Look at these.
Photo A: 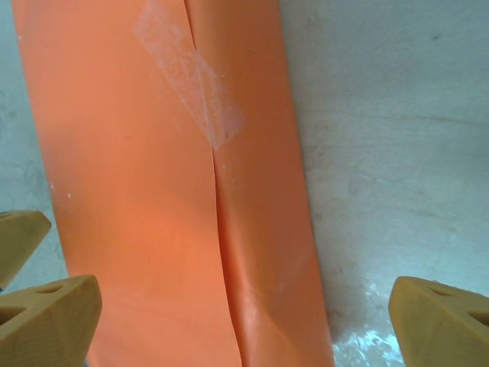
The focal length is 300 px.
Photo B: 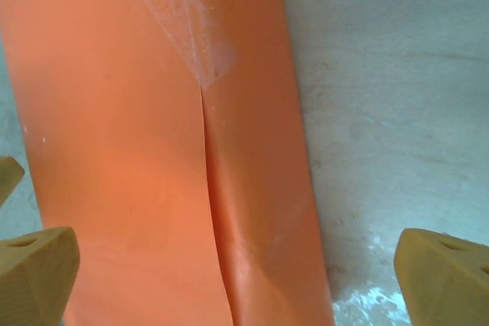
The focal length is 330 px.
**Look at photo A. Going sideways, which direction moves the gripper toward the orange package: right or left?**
left

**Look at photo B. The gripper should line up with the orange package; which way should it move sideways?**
left

